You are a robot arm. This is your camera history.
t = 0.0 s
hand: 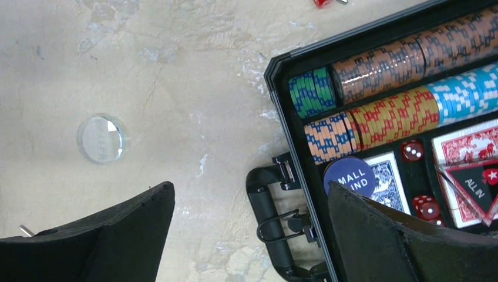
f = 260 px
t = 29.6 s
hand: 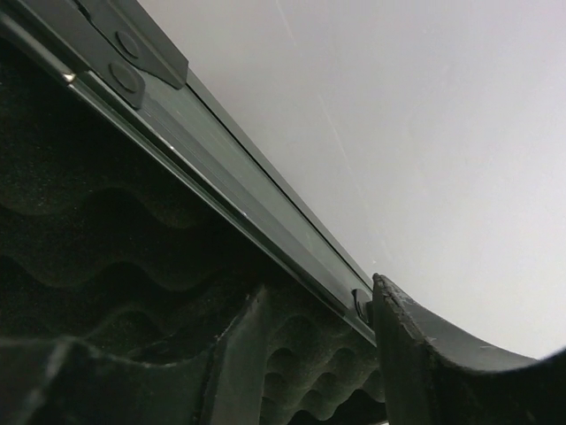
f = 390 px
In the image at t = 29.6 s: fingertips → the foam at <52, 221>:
9 cm
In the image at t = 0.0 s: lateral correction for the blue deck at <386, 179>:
13 cm to the right
